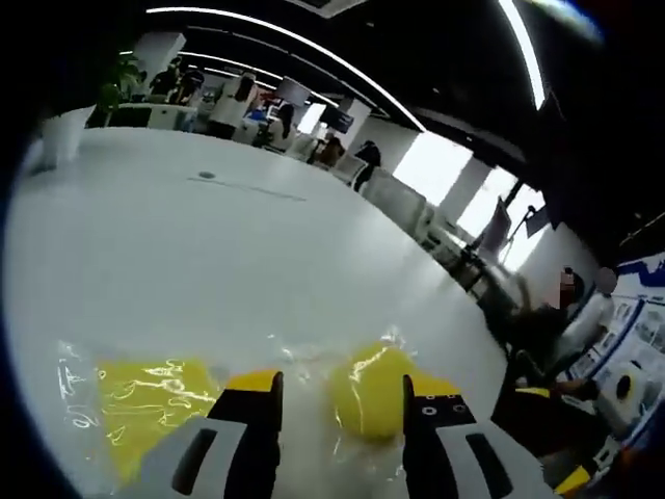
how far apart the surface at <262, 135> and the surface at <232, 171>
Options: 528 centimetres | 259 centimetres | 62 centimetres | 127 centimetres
259 centimetres

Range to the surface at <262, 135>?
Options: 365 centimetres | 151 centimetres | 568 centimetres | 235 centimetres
235 centimetres

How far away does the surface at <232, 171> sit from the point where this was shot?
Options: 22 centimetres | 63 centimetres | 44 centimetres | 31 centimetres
44 centimetres

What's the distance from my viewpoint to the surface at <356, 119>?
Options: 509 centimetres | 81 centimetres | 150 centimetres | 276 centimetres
509 centimetres

